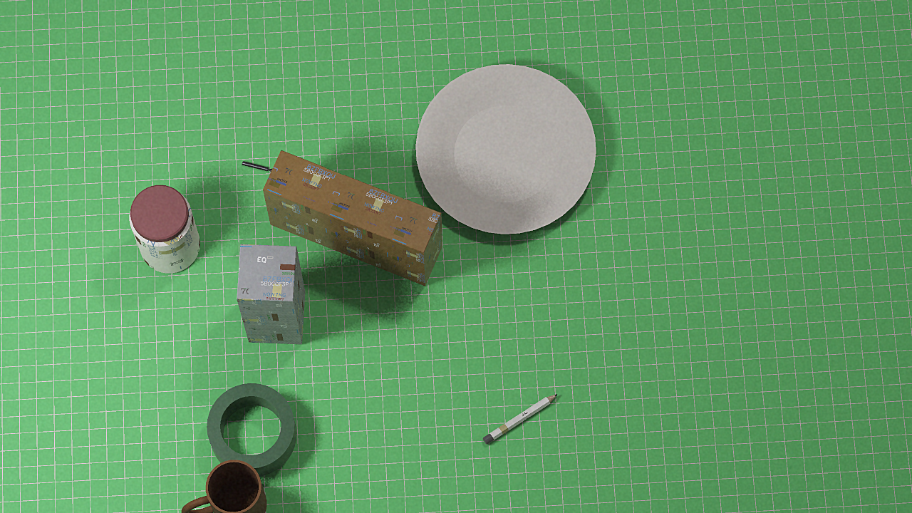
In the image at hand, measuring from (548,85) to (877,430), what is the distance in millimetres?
616

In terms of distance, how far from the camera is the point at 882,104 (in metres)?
3.542

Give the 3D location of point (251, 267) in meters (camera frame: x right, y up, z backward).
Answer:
(-0.248, -0.013, -3.271)

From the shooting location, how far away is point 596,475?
3.394m

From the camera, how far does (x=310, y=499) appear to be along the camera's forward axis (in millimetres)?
3385

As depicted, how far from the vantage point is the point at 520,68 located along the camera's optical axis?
11.587ft

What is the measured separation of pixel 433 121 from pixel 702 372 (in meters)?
0.478

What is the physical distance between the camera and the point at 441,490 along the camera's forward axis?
3388 millimetres

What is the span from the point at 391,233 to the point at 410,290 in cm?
14.7

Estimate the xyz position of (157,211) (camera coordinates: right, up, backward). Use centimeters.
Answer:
(-37.0, 5.6, -335.1)

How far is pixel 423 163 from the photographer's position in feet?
11.465

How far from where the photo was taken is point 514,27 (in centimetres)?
357.5

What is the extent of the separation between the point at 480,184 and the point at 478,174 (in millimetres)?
15

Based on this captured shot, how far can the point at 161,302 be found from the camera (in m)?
3.462

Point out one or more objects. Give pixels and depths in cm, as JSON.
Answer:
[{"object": "mug", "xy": [231, 490], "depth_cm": 338.4}]
